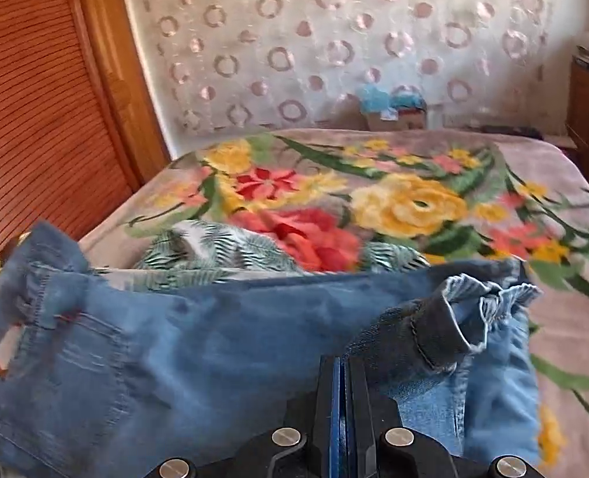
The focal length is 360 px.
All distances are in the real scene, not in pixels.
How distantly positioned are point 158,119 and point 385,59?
1.400m

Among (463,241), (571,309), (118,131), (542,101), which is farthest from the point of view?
(542,101)

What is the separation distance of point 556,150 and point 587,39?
0.835 metres

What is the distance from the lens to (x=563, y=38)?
126.8 cm

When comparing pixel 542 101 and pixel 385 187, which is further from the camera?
pixel 542 101

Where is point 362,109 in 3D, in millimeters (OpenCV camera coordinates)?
(321, -651, 1757)

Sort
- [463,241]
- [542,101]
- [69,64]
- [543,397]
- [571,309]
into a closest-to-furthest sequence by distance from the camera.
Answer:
[543,397], [571,309], [463,241], [69,64], [542,101]

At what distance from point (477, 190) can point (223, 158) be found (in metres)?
0.820

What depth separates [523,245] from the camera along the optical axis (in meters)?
0.709

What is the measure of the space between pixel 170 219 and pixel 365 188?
1.757 ft

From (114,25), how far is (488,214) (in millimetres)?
2107

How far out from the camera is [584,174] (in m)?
1.364

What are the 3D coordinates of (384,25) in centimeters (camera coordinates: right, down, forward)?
(39.7, -105.4, 156.8)

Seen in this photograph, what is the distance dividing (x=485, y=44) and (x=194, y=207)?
4.932 ft

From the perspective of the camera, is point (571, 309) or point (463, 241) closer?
point (571, 309)

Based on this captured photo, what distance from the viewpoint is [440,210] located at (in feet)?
2.855

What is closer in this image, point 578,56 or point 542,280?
point 542,280

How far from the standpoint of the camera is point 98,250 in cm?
90.0

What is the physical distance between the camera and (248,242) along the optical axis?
79.5 centimetres

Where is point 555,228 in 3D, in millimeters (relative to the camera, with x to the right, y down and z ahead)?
(612, -43, 728)

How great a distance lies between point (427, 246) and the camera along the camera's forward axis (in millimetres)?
771

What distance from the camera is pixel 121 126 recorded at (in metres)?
1.213

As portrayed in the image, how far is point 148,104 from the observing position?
209.7 cm
